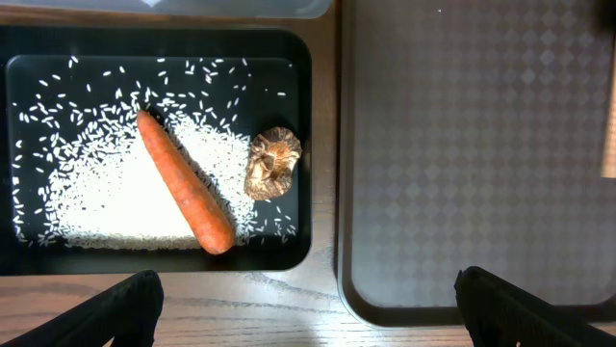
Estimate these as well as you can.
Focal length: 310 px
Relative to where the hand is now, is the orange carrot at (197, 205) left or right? left
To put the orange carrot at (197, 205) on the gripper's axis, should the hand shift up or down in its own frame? down
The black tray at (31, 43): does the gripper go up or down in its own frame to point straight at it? up
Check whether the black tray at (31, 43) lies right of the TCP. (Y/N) N
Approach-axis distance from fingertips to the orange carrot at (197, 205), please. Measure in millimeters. 145 millimeters
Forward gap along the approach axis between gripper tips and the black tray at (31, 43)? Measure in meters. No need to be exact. 0.20 meters
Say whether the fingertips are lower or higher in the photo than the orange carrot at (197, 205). lower
